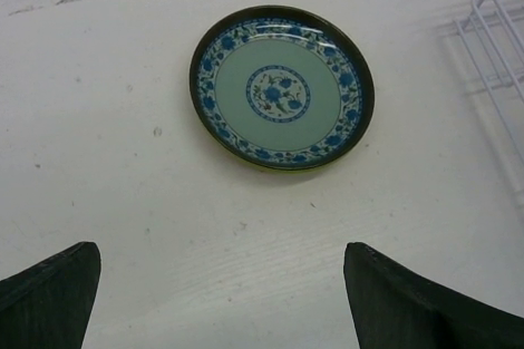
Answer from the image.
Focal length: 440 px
After a pan to centre the dish rack at (522,84) that stops halfway, on which side of centre does the dish rack at (522,84) remain, right or left?
A. right
B. left
A.
Measuring sideways from the dish rack at (522,84), which edge of the frame, right or left, could a ruler reach only in the longest distance?
A. left
B. right
A.
